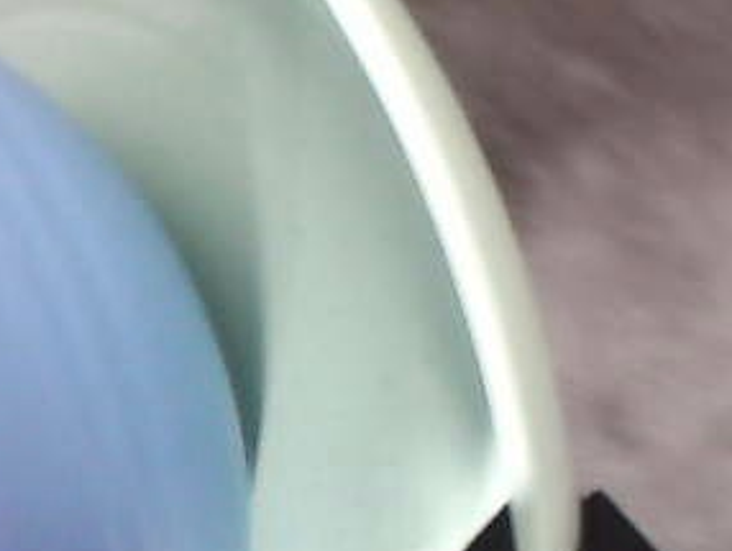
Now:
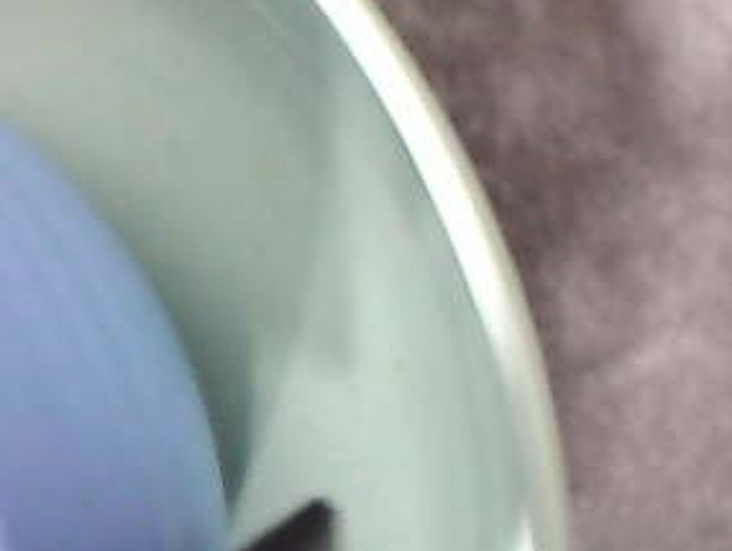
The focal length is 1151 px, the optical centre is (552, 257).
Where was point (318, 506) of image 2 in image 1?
on the gripper
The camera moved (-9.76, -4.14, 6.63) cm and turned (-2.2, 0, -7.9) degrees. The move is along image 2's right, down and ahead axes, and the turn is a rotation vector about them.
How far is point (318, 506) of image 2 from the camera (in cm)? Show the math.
In image 1: it moves with the camera, so can't triangulate
Depth ≈ 12.0 cm
